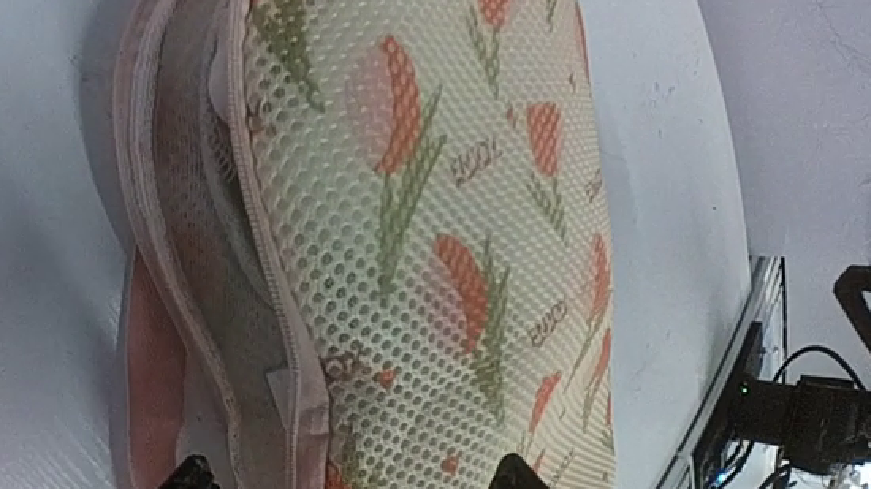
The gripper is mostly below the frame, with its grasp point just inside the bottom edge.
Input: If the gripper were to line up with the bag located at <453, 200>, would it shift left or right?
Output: From what I can see, right.
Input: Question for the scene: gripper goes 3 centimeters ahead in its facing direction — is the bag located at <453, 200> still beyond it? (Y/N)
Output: Y.
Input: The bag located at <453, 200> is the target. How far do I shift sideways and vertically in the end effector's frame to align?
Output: You'd move 2.3 centimeters to the right and 3.4 centimeters up.
